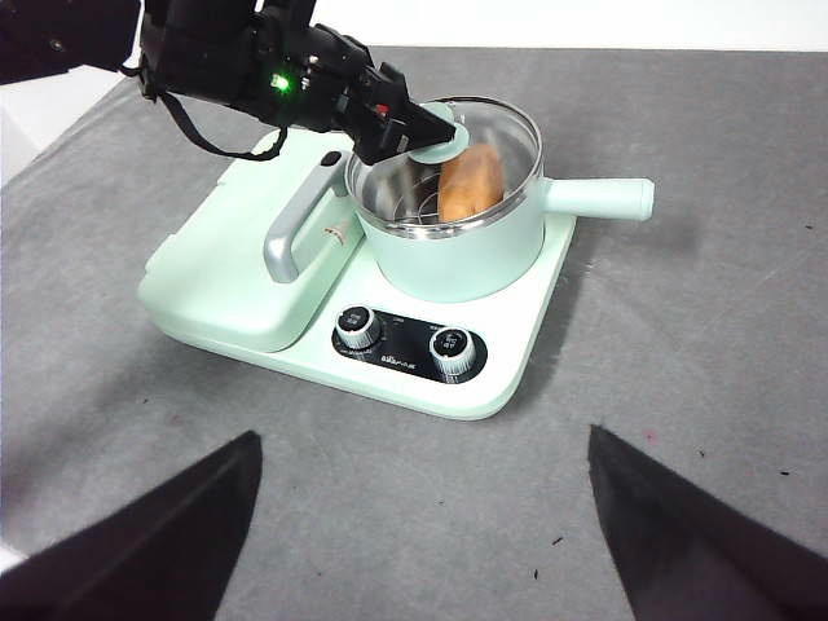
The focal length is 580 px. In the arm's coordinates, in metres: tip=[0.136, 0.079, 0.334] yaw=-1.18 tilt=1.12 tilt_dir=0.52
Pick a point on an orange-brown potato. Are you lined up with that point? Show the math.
Orange-brown potato: at (470, 188)
Where the gripper would land if lowered vertically: below the image
Offset right in the image ≈ -0.009 m
Offset up in the image ≈ 0.313 m
Image right, in the arm's axes = (cos(yaw), sin(yaw)) = (cos(-1.18), sin(-1.18)) = (0.381, -0.925)
Image up, in the arm's axes = (-sin(yaw), cos(yaw)) = (0.925, 0.381)
Move = offset right × image right + offset up × image up = -0.009 × (0.381, -0.925) + 0.313 × (0.925, 0.381) = (0.286, 0.128) m
New position = tip + move = (0.136, 0.079) + (0.286, 0.128) = (0.422, 0.207) m
Distance to move = √(0.286² + 0.128²) = 0.313 m
Lined up (within 0.02 m)? 0.313 ≥ 0.02, so no
